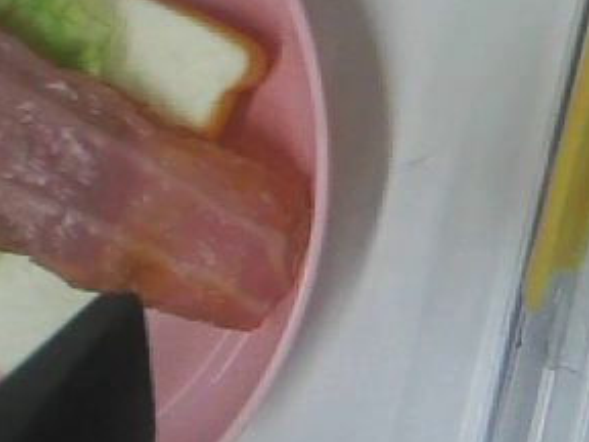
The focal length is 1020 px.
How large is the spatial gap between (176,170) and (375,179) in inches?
2.15

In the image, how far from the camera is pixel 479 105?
0.27 metres

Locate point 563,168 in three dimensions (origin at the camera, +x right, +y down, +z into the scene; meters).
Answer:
(0.050, -0.009, 0.187)

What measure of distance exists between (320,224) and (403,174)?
4.0cm

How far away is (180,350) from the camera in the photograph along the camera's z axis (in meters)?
0.28

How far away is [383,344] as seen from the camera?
0.28 m

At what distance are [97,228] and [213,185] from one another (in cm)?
2.9

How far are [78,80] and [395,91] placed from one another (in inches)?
3.17

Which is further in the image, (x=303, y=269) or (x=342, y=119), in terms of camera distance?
(x=342, y=119)

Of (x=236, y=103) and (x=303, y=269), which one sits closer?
(x=303, y=269)

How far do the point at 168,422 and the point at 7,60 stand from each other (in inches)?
3.96

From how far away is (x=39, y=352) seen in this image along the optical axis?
0.11 meters

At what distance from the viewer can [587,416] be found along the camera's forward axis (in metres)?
0.27

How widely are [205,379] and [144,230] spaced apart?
4.7 cm

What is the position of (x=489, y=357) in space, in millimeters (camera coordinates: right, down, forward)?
(51, 36, 273)

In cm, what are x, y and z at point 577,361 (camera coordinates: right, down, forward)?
(7.4, 3.6, 26.8)

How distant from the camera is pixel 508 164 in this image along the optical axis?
265 millimetres

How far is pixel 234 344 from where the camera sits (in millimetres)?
271

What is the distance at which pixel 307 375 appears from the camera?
283 mm

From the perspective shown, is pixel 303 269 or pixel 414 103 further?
pixel 414 103

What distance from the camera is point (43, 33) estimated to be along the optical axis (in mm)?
255
